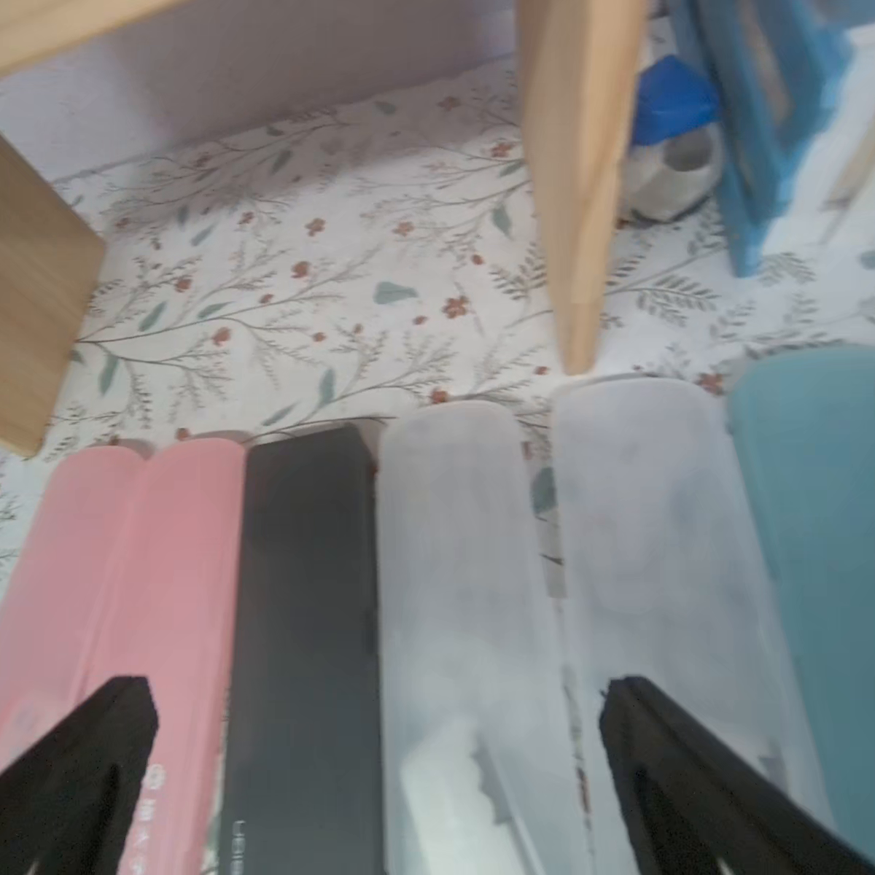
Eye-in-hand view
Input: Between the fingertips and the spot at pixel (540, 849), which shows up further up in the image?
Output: the fingertips
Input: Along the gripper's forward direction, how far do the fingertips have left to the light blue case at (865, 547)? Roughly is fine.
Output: 4 inches
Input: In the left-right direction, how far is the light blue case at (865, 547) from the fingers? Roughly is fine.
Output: right 8 inches
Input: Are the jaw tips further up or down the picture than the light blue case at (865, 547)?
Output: down
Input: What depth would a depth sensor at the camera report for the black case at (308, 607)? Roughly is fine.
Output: 9 inches
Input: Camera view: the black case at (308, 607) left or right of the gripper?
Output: left
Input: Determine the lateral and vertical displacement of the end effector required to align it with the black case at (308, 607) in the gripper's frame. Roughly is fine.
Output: left 1 inch, down 4 inches
